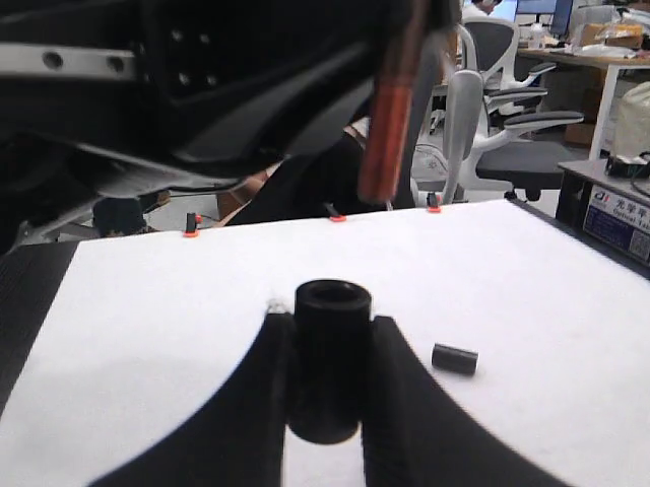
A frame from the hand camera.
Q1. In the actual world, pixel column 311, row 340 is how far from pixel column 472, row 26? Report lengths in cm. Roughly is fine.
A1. around 344 centimetres

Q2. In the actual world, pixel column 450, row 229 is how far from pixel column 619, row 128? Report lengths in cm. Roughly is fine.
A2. around 278 centimetres

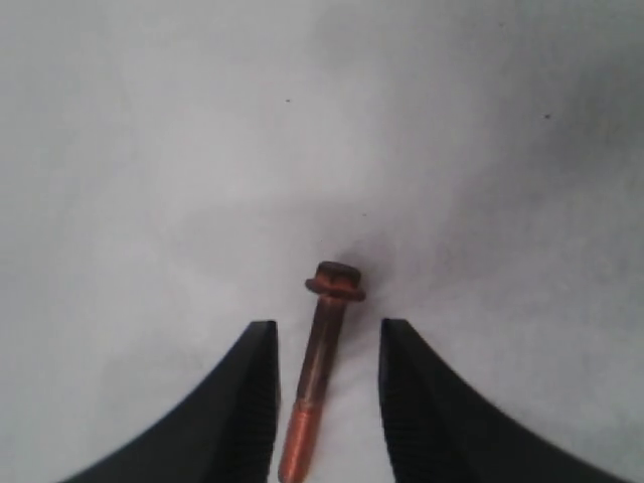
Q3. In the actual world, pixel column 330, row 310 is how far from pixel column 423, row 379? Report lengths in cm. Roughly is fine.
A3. around 9 centimetres

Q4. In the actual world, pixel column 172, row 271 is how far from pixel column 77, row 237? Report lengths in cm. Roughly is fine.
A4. around 6 centimetres

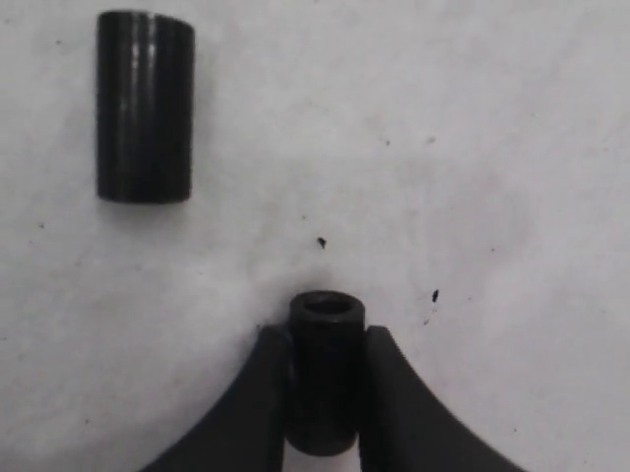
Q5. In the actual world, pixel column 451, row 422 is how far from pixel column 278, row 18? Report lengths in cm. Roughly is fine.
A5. around 9 centimetres

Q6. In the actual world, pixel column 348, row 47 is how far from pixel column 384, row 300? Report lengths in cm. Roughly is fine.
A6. around 7 centimetres

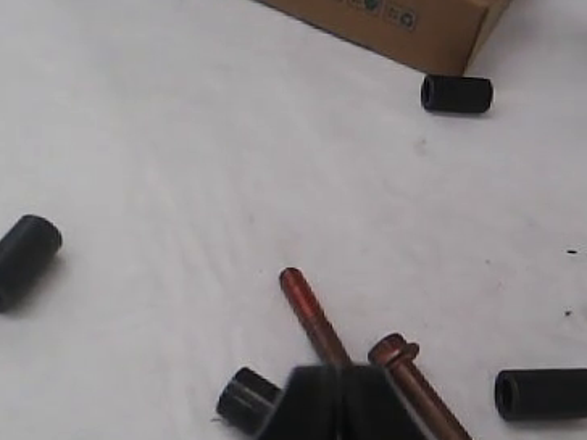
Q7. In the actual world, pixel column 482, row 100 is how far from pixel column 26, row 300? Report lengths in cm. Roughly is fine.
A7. around 23 centimetres

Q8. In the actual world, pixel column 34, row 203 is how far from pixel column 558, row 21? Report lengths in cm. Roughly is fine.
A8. around 33 centimetres

